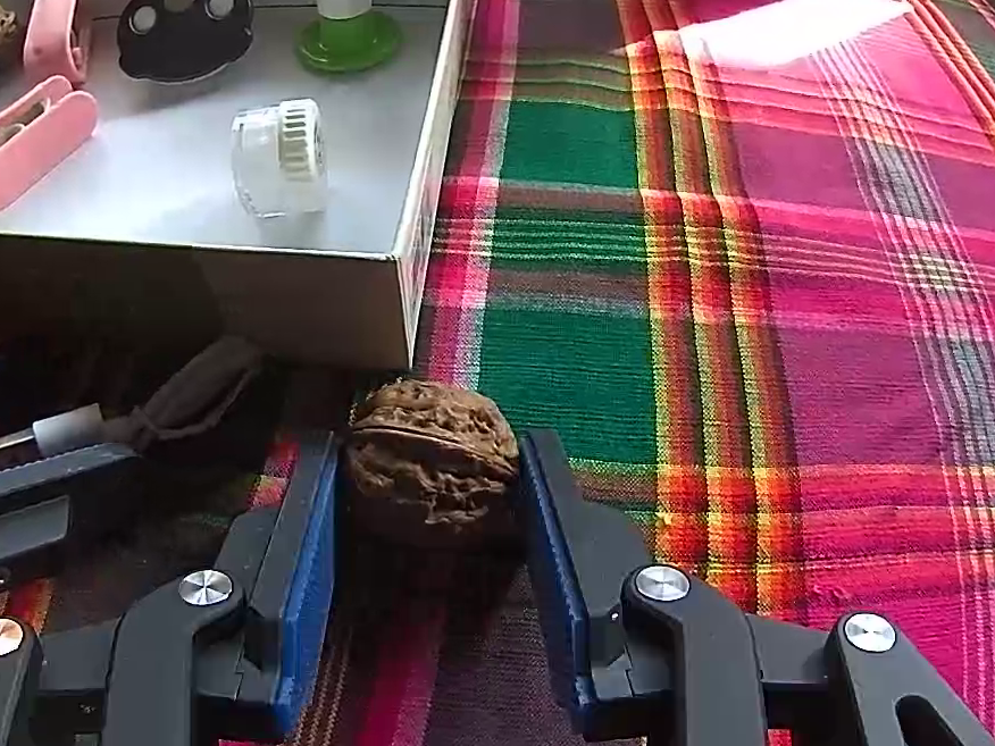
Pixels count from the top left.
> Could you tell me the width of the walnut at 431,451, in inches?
1.1
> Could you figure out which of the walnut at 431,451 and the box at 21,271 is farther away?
box
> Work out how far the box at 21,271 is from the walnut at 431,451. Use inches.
3.8
